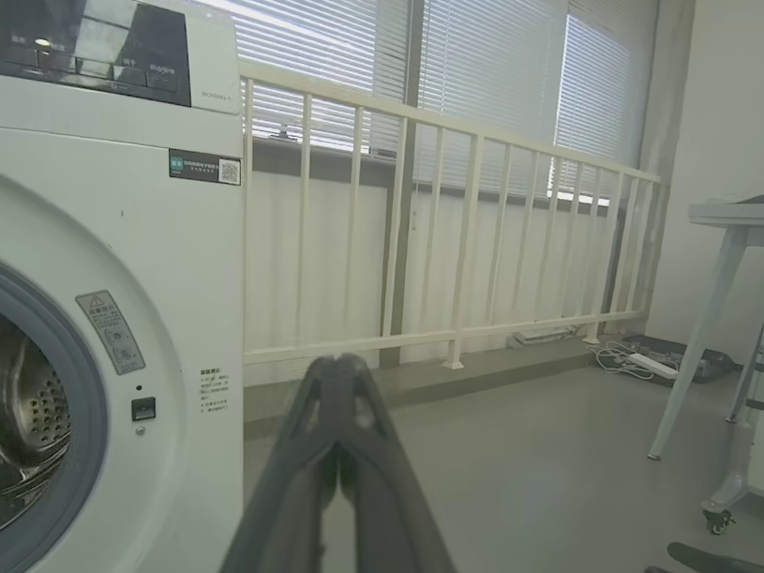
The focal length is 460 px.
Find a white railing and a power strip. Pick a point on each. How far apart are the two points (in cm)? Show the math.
White railing: pixel (589, 179), depth ≈ 200.3 cm
Power strip: pixel (651, 365), depth ≈ 194.3 cm
Difference in the image plane ≈ 84.0 cm
Depth difference = 200.3 − 194.3 = 6.0 cm
Distance = √(difference in the image plane² + depth difference²) = √(84.0² + 6.0²) = 84.2 cm
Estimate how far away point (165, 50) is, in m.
0.381
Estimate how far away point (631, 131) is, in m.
2.274
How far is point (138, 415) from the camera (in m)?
0.414
